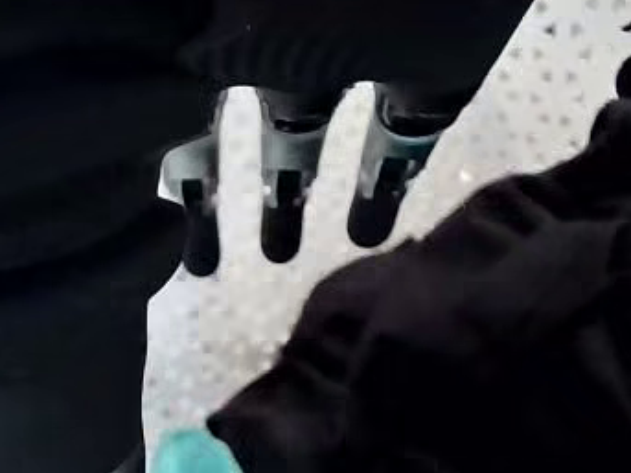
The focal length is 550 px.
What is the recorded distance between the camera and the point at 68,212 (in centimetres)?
5.4

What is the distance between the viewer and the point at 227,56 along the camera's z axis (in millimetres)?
62

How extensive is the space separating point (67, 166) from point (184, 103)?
1.4 centimetres

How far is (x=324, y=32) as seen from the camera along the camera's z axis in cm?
6.7

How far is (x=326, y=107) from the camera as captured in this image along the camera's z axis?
13.9 centimetres

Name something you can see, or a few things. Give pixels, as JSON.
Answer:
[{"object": "black garment", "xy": [619, 330]}]

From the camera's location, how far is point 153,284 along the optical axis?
62 mm

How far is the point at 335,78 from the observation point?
0.072 meters

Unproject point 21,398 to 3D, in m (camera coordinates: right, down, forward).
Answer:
(-0.032, 0.018, 0.057)

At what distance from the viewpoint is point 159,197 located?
2.51 inches

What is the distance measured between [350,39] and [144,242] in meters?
0.034

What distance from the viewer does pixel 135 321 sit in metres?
0.062

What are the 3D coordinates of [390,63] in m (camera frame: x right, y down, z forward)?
(0.009, -0.022, 0.078)
